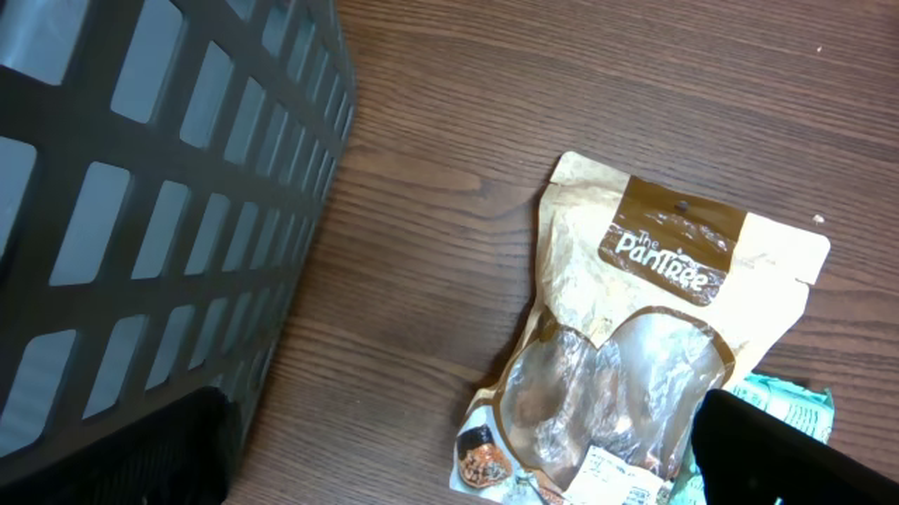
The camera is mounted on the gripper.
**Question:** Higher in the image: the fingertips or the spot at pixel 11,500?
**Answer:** The fingertips.

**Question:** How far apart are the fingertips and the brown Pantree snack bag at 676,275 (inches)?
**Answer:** 8.4 inches.

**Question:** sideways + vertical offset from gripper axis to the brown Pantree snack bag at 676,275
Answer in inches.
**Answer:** 5.1 inches right / 2.1 inches down.

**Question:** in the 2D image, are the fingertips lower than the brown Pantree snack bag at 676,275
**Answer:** Yes.

